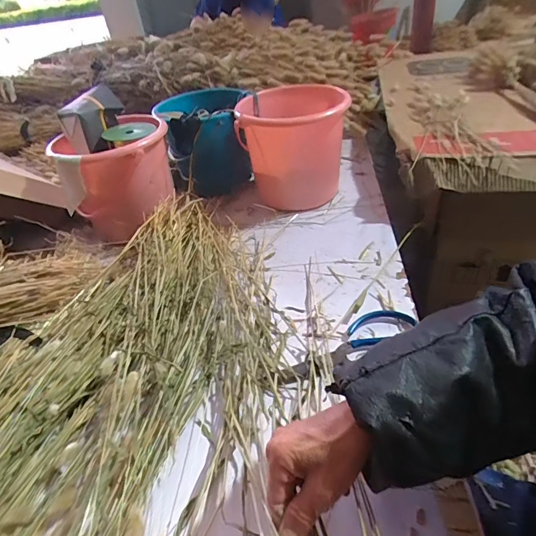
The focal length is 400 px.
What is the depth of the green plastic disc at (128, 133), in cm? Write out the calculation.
Edge pixels: (101, 136), (156, 127)
True span ≈ 10.1 cm
Span in the image = √((156 - 101)² + (136 - 127)²) = 56 px
Depth = focal length × true span / span in the image = 400 × 10.1 / 56 = 72.1 cm
